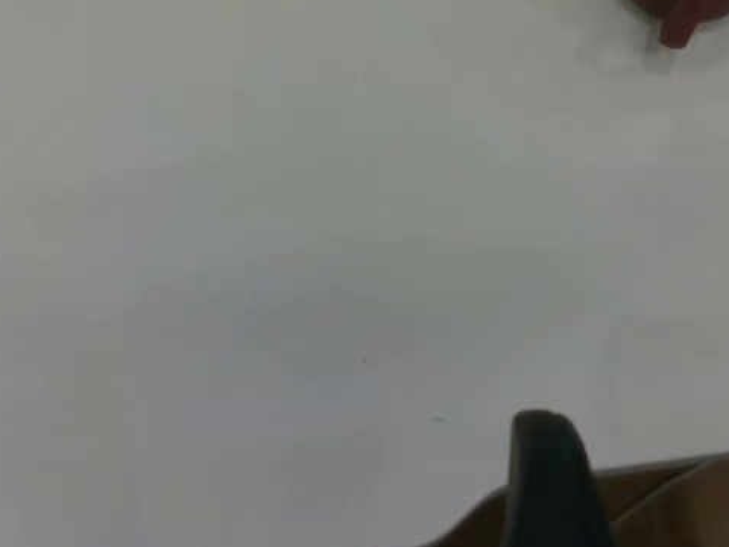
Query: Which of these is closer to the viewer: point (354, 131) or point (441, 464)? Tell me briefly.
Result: That would be point (441, 464).
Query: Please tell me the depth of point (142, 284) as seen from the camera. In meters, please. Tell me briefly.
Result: It's roughly 0.499 meters from the lens.
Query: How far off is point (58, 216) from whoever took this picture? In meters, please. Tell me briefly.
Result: 0.516 meters.
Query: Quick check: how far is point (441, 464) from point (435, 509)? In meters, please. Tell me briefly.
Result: 0.022 meters
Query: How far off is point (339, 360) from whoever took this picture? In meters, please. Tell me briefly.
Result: It's about 0.480 meters away.
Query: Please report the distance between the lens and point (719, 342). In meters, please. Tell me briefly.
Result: The depth is 0.484 meters.
